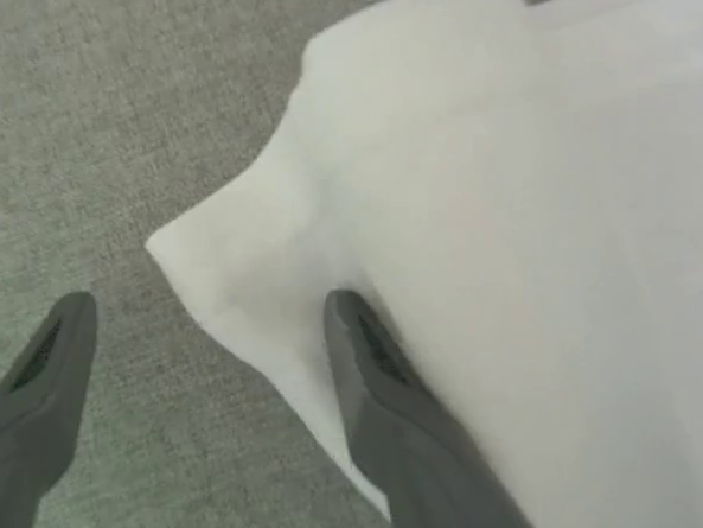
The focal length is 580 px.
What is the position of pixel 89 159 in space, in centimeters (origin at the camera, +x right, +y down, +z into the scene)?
(-5.1, -2.1, 10.8)

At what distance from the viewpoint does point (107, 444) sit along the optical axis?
10.1 centimetres

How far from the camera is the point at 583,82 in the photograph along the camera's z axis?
0.120m

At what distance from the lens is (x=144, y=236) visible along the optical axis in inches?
4.20

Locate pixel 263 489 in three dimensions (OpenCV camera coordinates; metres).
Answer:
(-0.016, 0.041, 0.104)

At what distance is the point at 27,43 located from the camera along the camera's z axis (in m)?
0.111

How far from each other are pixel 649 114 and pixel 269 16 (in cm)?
7.5

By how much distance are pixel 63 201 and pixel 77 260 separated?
0.041ft

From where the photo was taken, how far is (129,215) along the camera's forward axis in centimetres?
10.7

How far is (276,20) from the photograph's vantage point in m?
0.116

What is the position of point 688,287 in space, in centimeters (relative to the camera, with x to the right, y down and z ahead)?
(5.9, 0.4, 11.6)

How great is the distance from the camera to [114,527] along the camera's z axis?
0.100m

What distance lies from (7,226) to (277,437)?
0.067 metres

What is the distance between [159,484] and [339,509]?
33mm

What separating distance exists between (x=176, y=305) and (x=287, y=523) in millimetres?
44

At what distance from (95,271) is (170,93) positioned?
1.51 inches

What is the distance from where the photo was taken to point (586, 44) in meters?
0.121

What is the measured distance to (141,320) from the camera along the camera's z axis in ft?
0.343
